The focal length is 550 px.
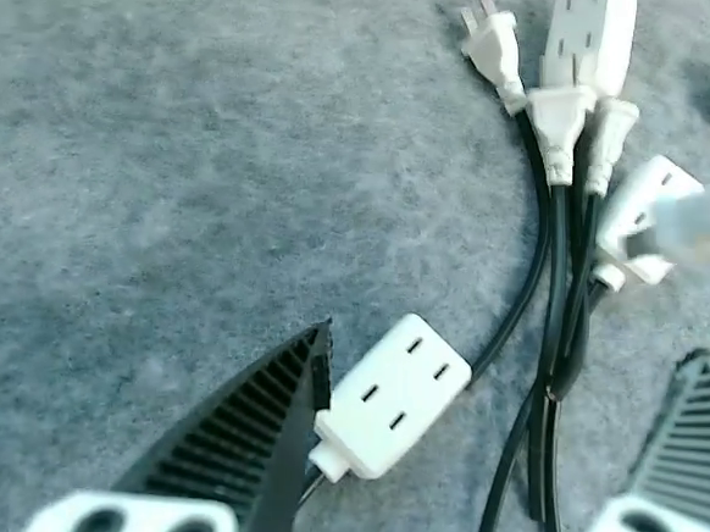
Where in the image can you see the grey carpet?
(156, 154)

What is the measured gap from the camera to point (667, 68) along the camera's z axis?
23.0 cm

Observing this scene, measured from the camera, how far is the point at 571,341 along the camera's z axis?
0.186 meters

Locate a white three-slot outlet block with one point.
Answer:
[395, 395]

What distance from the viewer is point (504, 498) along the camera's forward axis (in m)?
0.179

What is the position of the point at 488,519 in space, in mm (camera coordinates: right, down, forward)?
(41, 78, 169)

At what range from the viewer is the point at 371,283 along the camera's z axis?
0.210 meters

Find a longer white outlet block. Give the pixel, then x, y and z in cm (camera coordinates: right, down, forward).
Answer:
(593, 23), at (9.5, -9.7, 22.0)

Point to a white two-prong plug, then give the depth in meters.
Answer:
(493, 46), 0.228 meters

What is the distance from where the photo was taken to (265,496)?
89 millimetres

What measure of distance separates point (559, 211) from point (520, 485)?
97 mm

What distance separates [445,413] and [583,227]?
0.083 metres

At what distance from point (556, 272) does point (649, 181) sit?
0.050 metres

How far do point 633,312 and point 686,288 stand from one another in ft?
0.062

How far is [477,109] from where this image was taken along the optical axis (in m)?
0.240

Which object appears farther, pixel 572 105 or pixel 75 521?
pixel 572 105

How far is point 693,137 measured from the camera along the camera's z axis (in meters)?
0.212

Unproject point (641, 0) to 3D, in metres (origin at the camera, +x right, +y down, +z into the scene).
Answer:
(0.131, -0.122, 0.252)

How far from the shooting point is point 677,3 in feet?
0.798

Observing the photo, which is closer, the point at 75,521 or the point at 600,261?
the point at 75,521

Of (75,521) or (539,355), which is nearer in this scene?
(75,521)
